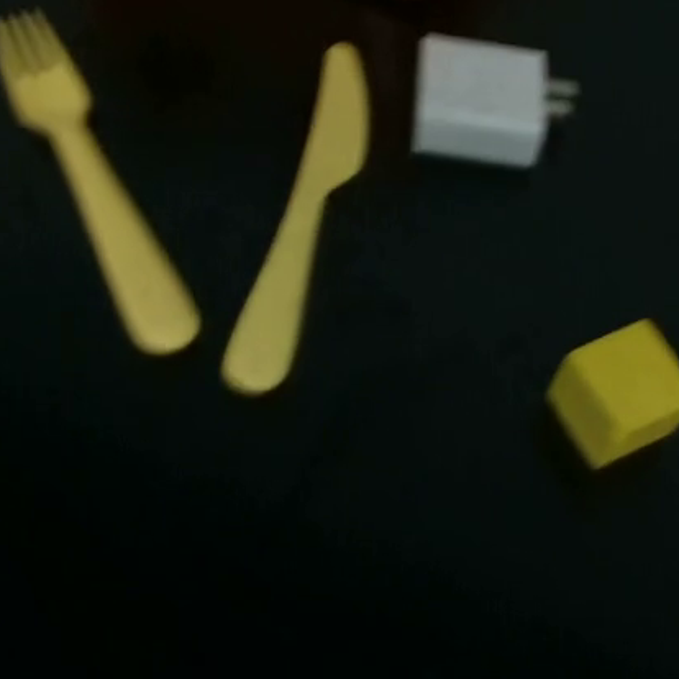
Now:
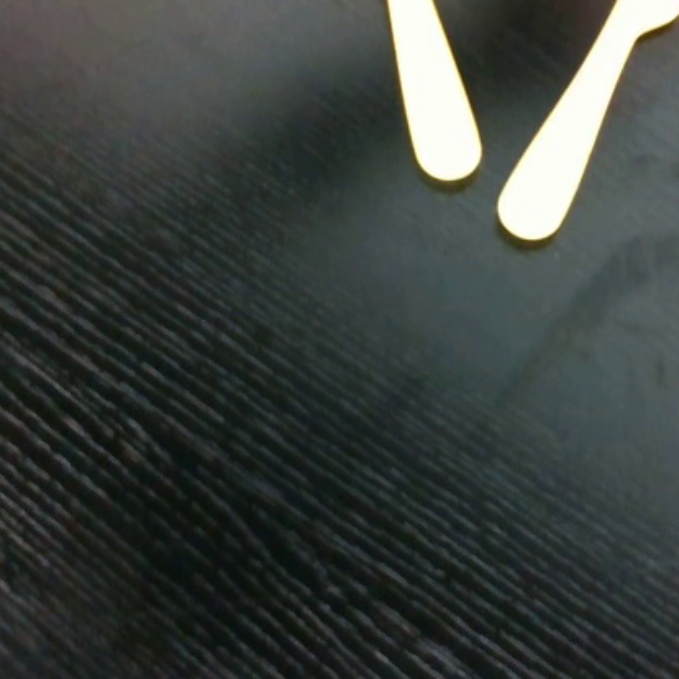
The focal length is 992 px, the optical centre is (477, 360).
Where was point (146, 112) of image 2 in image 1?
out of view
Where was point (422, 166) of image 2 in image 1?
[139, 346]
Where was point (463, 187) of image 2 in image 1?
[185, 354]
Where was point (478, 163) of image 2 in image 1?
[197, 332]
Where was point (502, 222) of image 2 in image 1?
[229, 382]
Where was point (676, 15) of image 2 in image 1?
[357, 172]
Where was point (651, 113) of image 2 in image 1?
[353, 260]
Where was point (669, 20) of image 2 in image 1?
[351, 177]
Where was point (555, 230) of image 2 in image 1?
[281, 381]
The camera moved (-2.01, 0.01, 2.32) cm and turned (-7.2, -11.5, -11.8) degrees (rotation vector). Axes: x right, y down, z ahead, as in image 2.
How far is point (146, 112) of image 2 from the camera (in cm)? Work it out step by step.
In image 1: out of view, so can't triangulate
Estimated depth: about 33.9 cm
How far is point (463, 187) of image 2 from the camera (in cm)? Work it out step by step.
In image 1: (185, 354)
Lens distortion: small
Corrected for the turn = (185, 354) rotated by (7.2, 11.5, 11.8) degrees = (408, 193)
Shift in x = 408 - 463 = -55 px
Pixels from centre = 408 - 477 = -69 px
Depth = (focal length * move right - pixels from centre * move ahead) / shift = (992 * (-2.01) - (-69) * 2.32) / (-55) = (-1993.92 - (-160.08)) / (-55) = -1833.84 / (-55) = 33.3 cm
